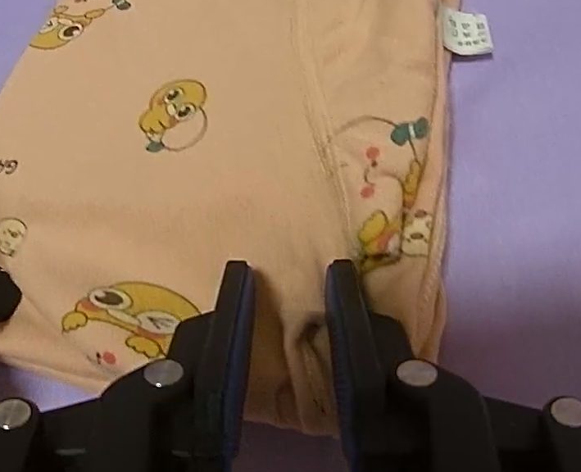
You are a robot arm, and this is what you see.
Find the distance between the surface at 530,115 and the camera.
About 145 mm

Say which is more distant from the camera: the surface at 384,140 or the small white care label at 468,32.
The small white care label at 468,32

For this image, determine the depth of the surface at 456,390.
About 77 mm

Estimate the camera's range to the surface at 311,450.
About 121 mm

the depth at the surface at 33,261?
About 143 mm

